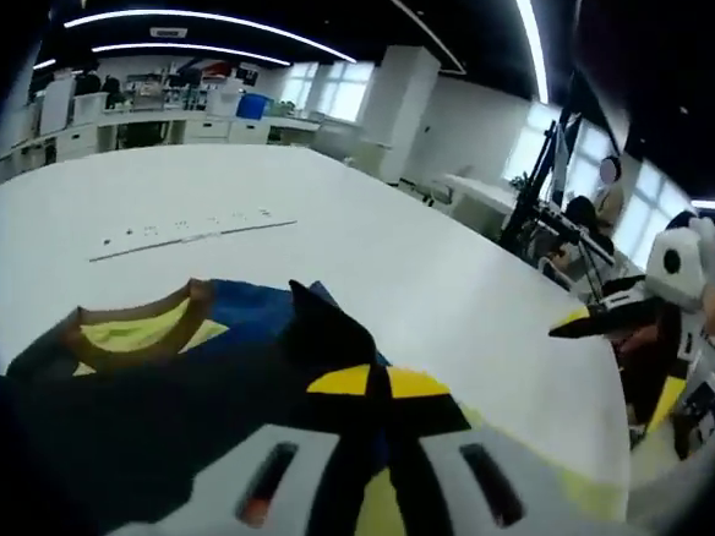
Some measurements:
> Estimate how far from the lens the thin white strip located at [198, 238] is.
0.260 meters
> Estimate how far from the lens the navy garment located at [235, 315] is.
0.183 meters
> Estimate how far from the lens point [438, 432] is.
0.063 meters
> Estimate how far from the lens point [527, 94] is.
3.162 meters
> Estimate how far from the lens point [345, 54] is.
4.350 meters
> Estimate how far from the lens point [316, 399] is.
0.085 meters
